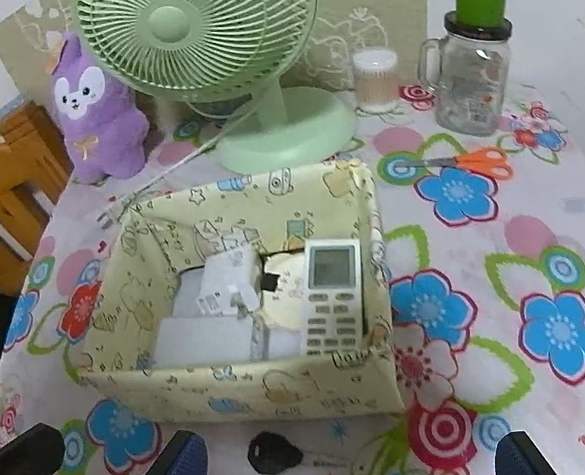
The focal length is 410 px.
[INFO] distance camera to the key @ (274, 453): 26 centimeters
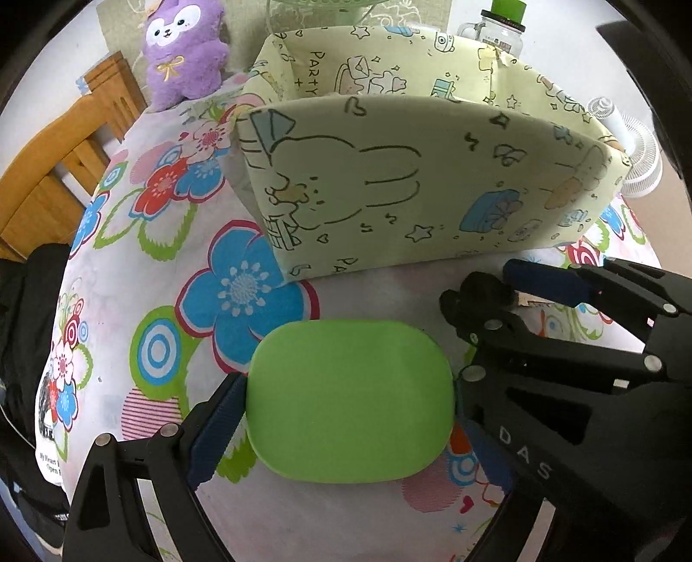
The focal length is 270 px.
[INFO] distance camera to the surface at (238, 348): 13 centimeters
